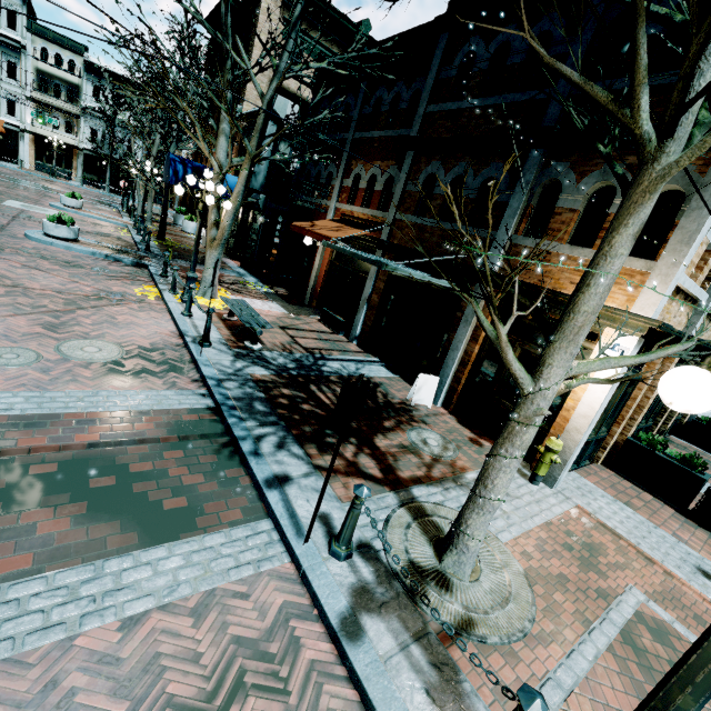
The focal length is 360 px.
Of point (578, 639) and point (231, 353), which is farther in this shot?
point (231, 353)

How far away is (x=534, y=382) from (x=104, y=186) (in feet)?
158

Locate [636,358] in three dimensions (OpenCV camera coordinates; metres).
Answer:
(2.72, 0.03, 3.45)

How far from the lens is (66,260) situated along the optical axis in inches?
442

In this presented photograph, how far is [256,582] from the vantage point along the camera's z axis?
135 inches

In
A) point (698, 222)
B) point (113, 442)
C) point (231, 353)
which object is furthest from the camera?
point (231, 353)

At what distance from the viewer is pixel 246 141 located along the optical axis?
9.38 m

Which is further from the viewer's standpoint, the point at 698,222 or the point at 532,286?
the point at 532,286

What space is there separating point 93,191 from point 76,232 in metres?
28.5

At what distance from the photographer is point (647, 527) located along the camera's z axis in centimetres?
639

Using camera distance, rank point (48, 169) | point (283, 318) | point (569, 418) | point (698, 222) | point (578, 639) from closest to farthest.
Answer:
point (578, 639), point (698, 222), point (569, 418), point (283, 318), point (48, 169)

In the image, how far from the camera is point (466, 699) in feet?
9.58

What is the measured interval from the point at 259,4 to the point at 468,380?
70.6ft

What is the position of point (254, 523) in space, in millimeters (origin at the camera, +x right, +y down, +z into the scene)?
(-1151, 1927, 4070)

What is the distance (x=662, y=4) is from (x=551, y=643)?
9.45 meters

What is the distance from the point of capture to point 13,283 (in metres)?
8.33

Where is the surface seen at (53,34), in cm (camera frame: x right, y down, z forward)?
(-2742, -2913, 3231)

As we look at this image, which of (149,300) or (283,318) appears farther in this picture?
(283,318)

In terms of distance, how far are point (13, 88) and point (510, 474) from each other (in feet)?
165

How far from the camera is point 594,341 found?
21.3 feet

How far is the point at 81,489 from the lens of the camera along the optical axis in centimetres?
381

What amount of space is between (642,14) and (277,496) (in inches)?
211

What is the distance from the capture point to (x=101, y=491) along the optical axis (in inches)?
152
